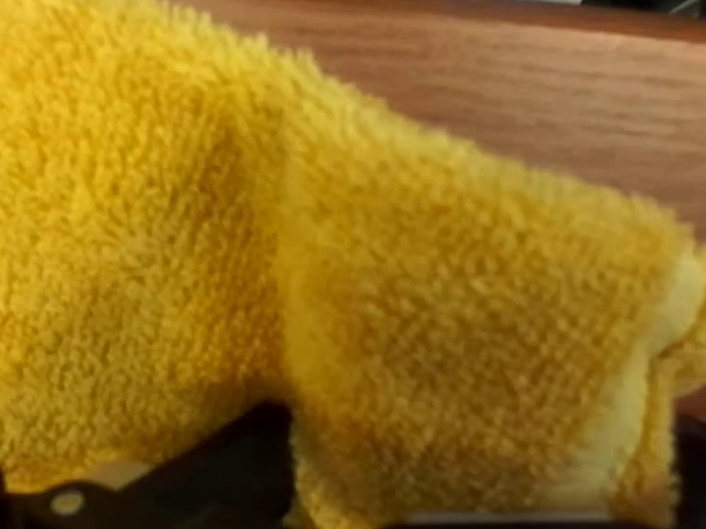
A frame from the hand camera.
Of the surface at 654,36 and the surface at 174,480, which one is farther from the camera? The surface at 654,36.
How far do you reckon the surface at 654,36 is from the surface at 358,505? 9.6 centimeters.
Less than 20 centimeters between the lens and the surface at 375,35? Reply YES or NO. YES.
